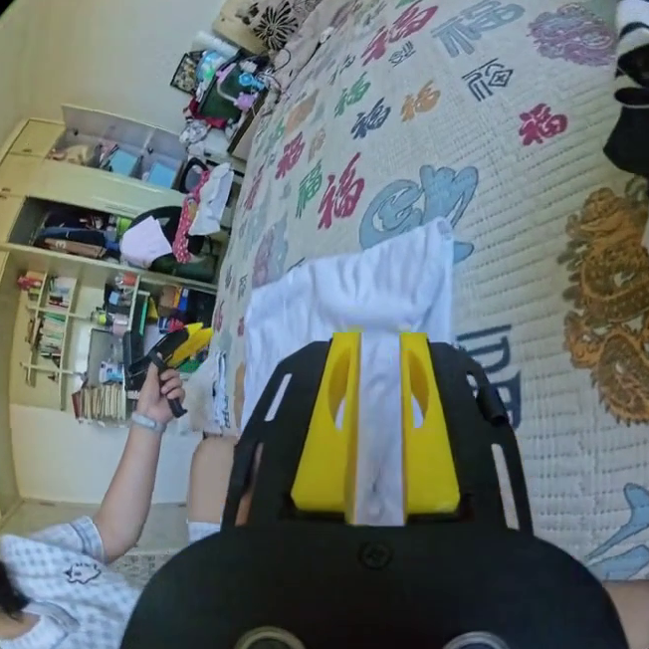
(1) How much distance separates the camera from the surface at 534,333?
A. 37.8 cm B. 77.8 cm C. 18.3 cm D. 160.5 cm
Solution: C
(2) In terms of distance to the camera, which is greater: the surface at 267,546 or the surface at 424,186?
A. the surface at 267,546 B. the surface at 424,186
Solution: B
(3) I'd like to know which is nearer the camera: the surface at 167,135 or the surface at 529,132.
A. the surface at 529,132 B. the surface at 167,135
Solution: A
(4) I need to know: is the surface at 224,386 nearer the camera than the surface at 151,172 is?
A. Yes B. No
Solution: A
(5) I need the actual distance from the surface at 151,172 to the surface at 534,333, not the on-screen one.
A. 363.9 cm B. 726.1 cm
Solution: A
